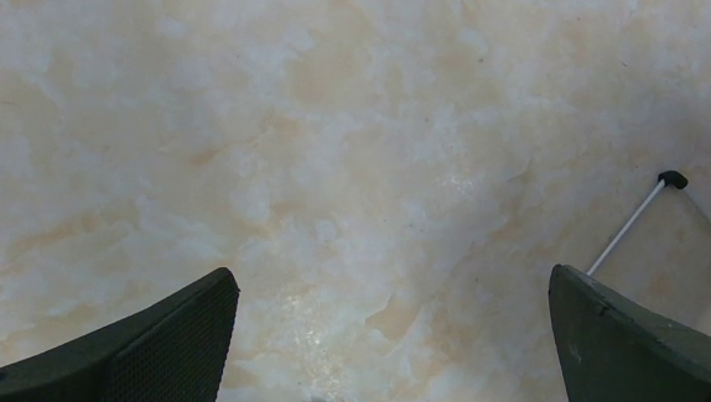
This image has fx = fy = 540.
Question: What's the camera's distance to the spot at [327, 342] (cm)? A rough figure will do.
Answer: 37 cm

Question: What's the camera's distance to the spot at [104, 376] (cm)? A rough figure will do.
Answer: 8 cm

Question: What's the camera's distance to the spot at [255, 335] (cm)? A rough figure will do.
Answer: 36 cm

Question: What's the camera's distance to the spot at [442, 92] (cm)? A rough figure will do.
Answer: 39 cm

